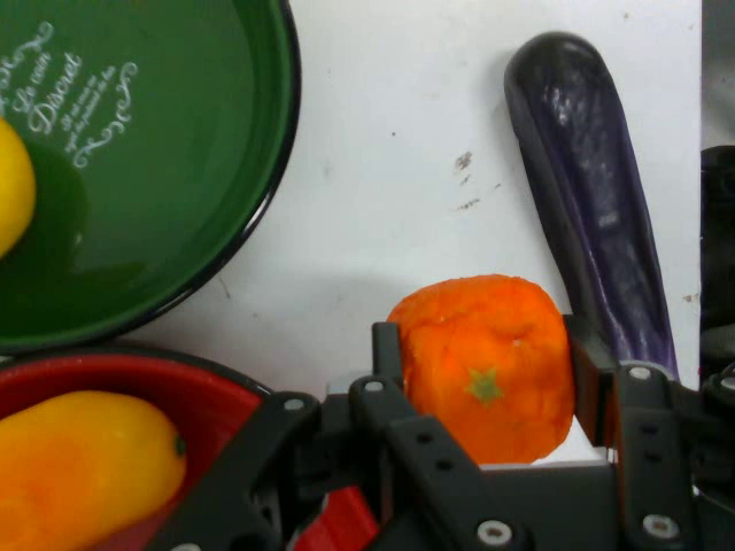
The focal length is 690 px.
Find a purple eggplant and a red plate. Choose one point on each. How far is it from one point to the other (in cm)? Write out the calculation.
Purple eggplant: pixel (592, 189), depth ≈ 27.9 cm
Red plate: pixel (137, 383), depth ≈ 27.2 cm
Gap in the image plane ≈ 19.5 cm
Depth gap = 27.9 − 27.2 = 0.7 cm
Total distance = √(gap in the image plane² + depth gap²) = √(19.5² + 0.7²) = 19.5 cm
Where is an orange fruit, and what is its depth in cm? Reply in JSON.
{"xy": [489, 367], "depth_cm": 17.5}
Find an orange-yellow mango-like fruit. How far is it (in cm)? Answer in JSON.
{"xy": [79, 465], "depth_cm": 24.5}
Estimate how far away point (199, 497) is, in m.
0.11
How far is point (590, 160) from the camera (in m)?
0.28
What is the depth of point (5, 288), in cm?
29.7
